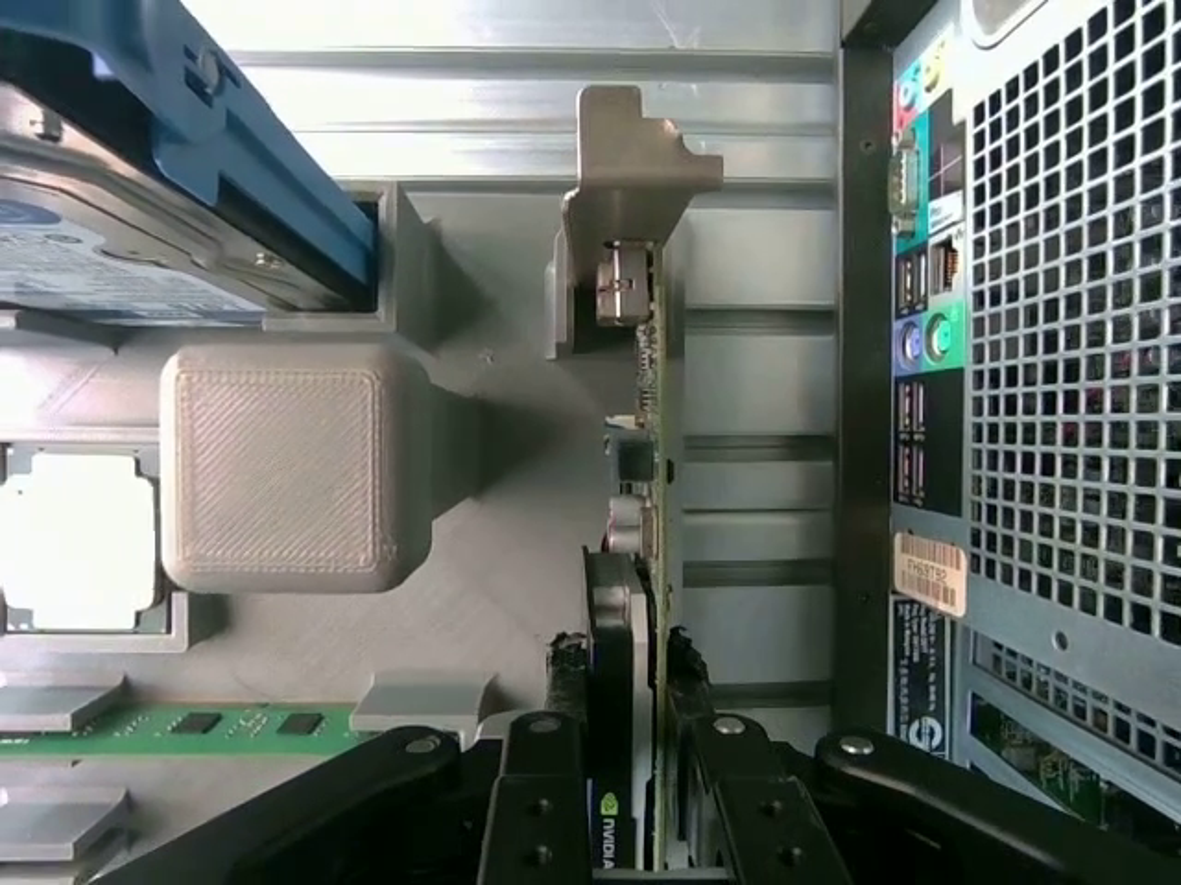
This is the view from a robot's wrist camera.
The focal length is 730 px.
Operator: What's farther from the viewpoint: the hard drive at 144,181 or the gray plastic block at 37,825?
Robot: The gray plastic block.
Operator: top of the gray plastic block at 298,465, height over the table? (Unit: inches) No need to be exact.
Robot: 6 inches.
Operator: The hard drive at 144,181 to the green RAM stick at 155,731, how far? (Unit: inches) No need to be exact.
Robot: 7 inches.
